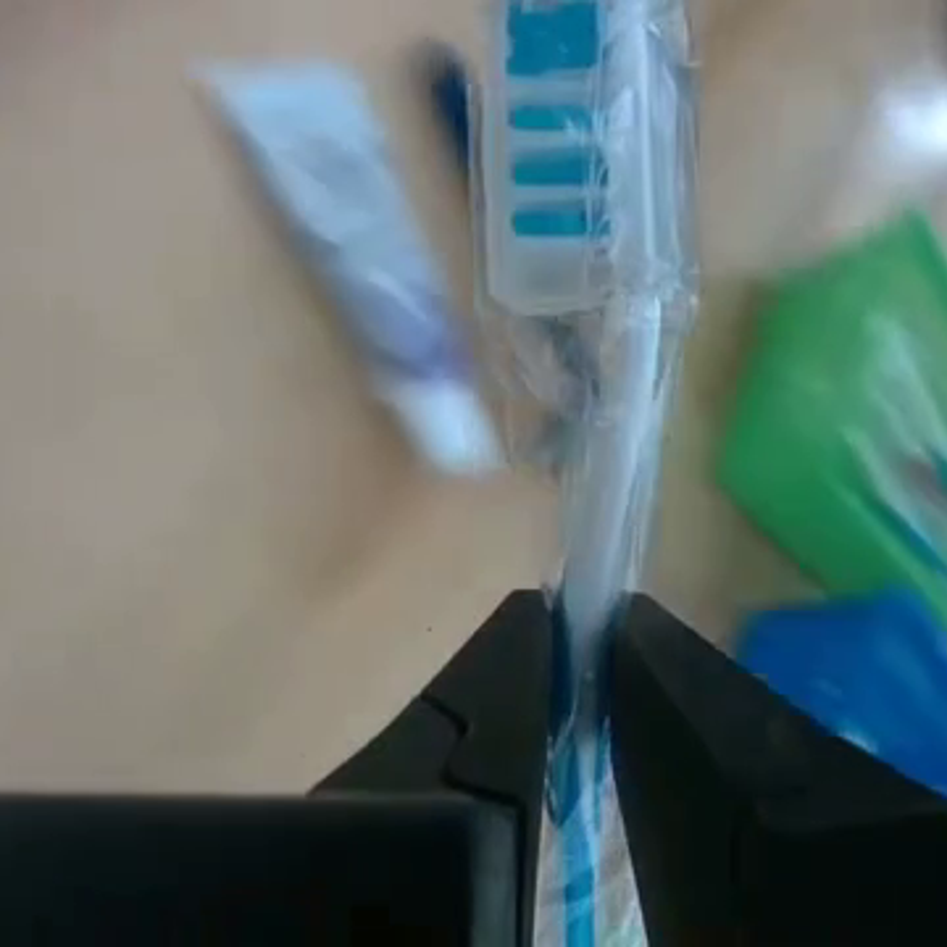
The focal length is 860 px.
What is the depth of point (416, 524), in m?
0.22
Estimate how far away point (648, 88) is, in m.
0.10
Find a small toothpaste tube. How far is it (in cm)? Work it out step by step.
Pixel: (295, 109)
Edge pixels: (271, 66), (498, 467)
Apparent size = sqrt((498 - 271)^2 + (467 - 66)^2) = 461 px
Real size ≈ 11.4 cm
Distance from the camera = focal length * real size / apparent size = 860 * 11.4 / 461 = 21.3 cm
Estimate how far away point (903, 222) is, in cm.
28.5
